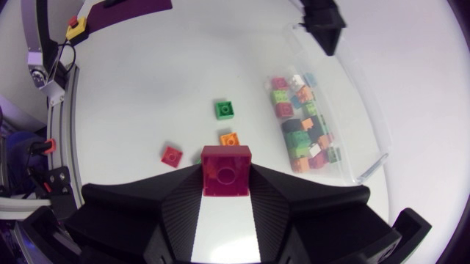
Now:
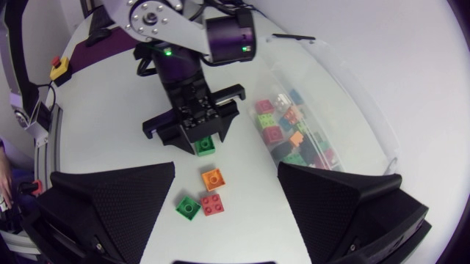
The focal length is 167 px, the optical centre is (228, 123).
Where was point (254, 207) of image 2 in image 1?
hidden
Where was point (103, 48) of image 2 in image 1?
[123, 10]
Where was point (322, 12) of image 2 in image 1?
[344, 5]
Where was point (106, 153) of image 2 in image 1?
[127, 112]
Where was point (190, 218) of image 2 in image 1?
hidden
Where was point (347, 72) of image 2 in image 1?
[358, 69]
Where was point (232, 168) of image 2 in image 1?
[245, 134]
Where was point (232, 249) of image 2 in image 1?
[237, 208]
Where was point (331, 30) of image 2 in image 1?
[350, 24]
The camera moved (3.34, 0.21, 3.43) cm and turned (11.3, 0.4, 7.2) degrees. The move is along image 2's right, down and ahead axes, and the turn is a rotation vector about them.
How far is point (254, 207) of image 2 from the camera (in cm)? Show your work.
Same point in image 1: hidden, so can't triangulate
Estimated depth ≈ 27.0 cm
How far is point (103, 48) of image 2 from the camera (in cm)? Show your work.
Same point in image 1: (123, 10)
Lens distortion: too large to triangulate
Estimated depth ≈ 43.6 cm
